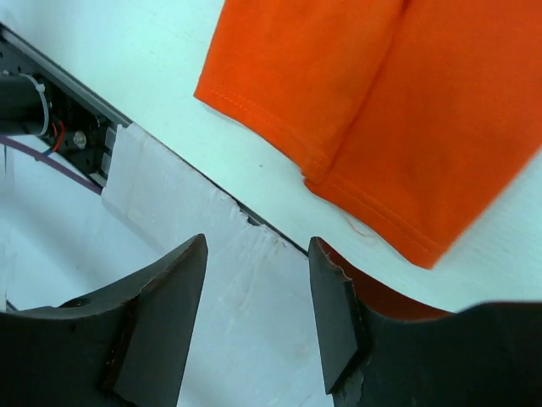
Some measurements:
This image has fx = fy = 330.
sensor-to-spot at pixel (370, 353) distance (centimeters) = 6.4
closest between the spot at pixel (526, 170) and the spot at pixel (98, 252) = spot at pixel (526, 170)
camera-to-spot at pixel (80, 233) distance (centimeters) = 44.0
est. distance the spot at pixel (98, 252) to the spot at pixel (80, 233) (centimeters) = 4.1
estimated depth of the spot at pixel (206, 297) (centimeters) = 32.1
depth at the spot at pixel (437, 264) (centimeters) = 20.1
